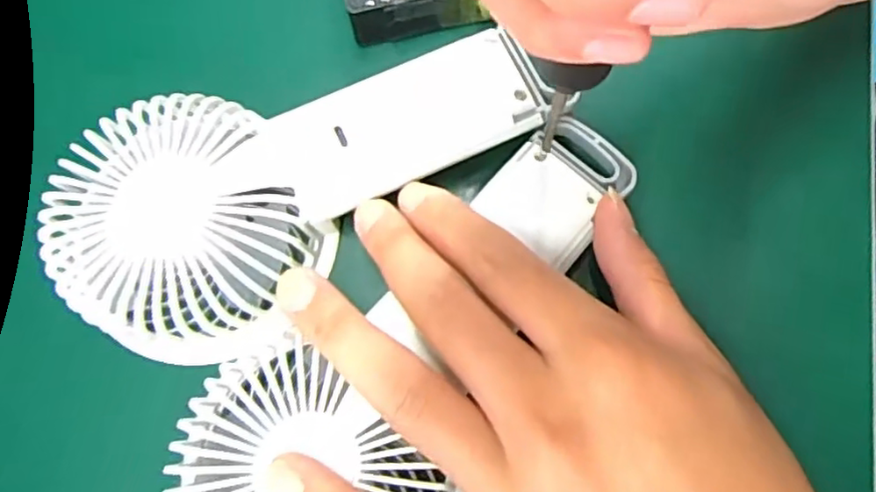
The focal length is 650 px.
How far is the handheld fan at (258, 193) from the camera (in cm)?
22.4
